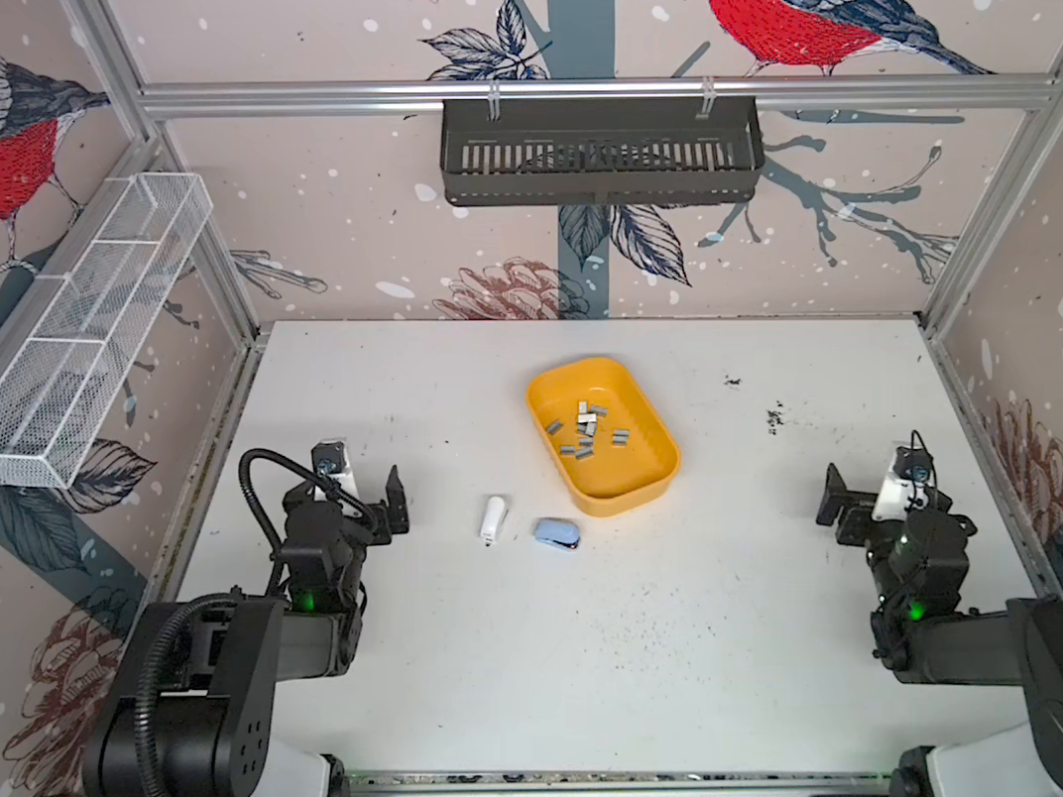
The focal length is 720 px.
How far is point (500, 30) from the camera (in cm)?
91.5
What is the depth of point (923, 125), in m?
1.01
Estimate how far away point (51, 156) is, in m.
0.82
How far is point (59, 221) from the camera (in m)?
0.85
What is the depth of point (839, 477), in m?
0.87
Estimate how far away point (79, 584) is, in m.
0.87
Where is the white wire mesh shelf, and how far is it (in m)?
(38, 418), 0.719 m
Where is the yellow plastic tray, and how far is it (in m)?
(611, 447), 1.072 m
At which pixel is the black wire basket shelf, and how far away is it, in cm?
(522, 157), 108.0 cm
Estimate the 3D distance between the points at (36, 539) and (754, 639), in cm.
83.6
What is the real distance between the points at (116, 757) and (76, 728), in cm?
53.3
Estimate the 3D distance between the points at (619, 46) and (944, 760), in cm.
86.4
